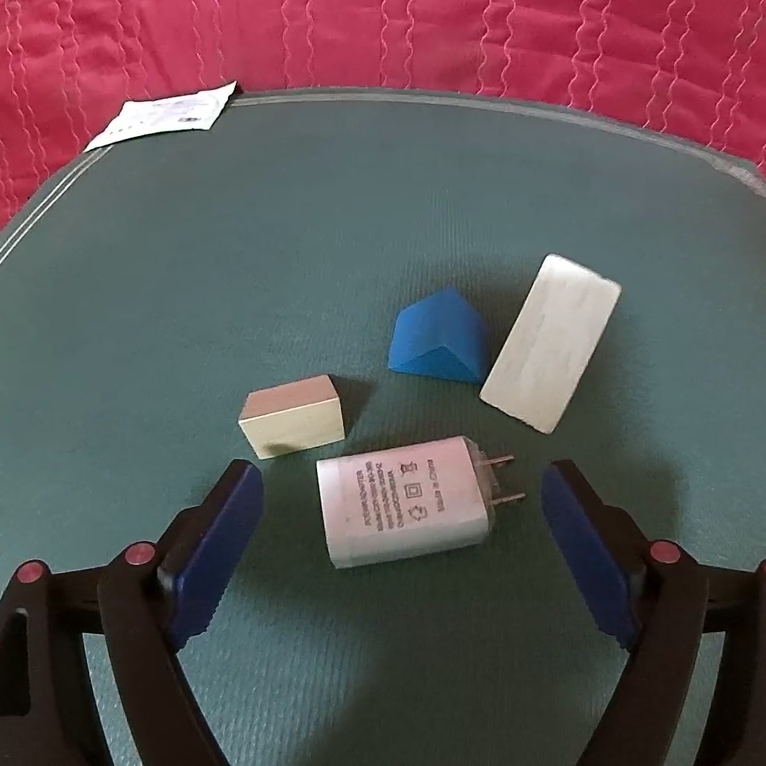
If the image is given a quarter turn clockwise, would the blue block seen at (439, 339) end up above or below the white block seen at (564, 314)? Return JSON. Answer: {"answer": "above"}
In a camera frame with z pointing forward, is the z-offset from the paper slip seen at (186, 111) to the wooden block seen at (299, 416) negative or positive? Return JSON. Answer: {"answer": "negative"}
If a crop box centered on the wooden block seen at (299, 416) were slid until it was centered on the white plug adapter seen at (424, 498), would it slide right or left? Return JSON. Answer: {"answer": "right"}
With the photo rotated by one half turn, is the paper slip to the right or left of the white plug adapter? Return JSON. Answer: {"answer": "right"}
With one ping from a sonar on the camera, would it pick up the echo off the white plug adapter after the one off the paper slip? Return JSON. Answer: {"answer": "no"}
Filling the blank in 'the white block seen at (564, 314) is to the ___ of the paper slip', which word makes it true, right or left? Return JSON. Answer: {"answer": "right"}
